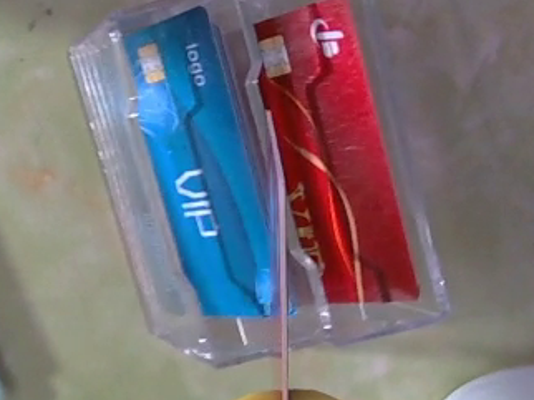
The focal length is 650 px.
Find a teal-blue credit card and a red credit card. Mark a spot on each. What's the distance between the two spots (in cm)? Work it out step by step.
Teal-blue credit card: at (188, 115), depth ≈ 18.5 cm
Red credit card: at (312, 82), depth ≈ 17.4 cm
Difference across the image ≈ 3.6 cm
Depth difference = 18.5 − 17.4 = 1.1 cm
Distance = √(difference across the image² + depth difference²) = √(3.6² + 1.1²) = 3.8 cm
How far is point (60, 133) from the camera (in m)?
0.21
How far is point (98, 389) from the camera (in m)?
0.22
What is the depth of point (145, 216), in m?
0.22
